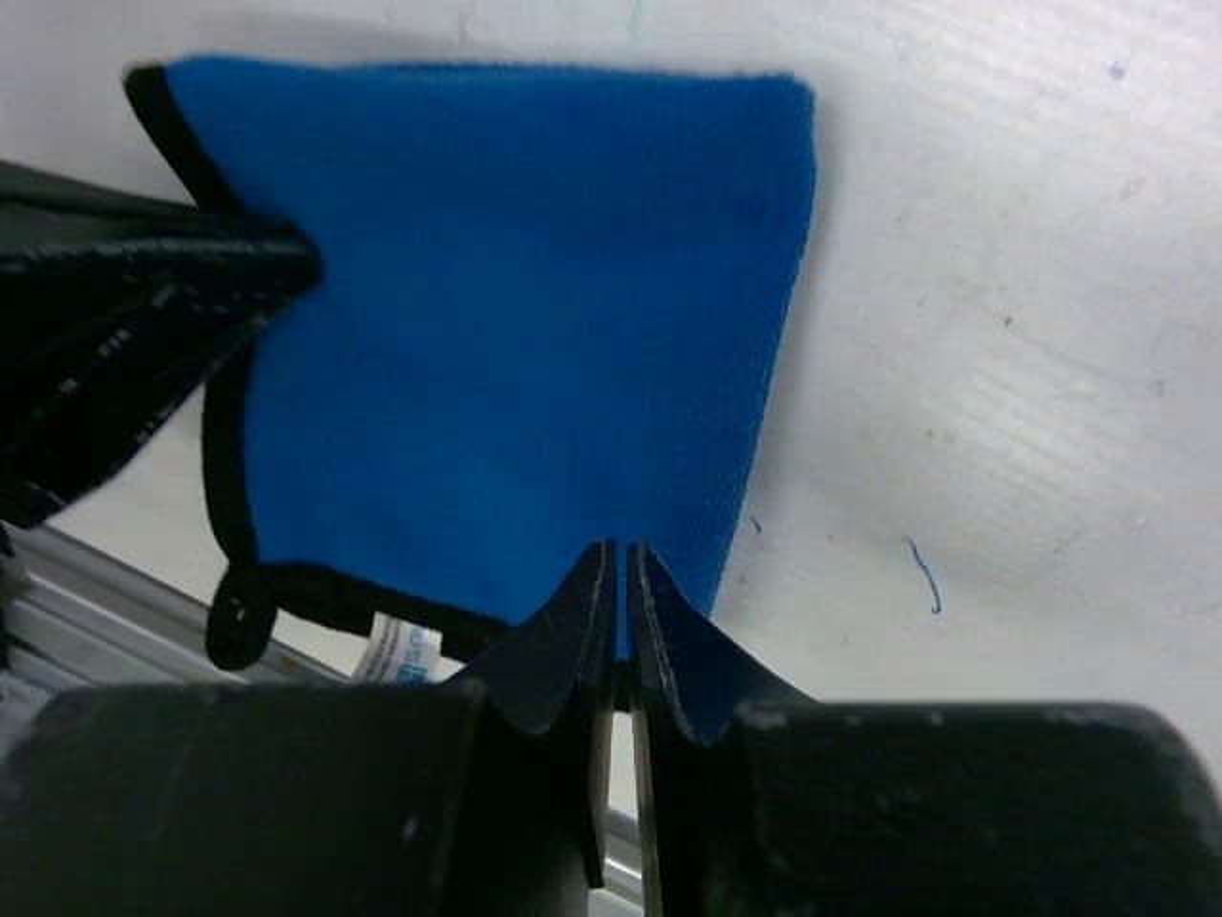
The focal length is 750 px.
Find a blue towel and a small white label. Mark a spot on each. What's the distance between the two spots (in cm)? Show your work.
Blue towel: pixel (520, 377), depth ≈ 18.5 cm
Small white label: pixel (405, 650), depth ≈ 21.0 cm
Difference across the image ≈ 8.2 cm
Depth difference = 21.0 - 18.5 = 2.5 cm
Total distance = √(difference across the image² + depth difference²) = √(8.2² + 2.5²) = 8.6 cm
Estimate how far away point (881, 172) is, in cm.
15.6
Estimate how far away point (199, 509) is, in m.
0.26
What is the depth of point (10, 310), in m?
0.14
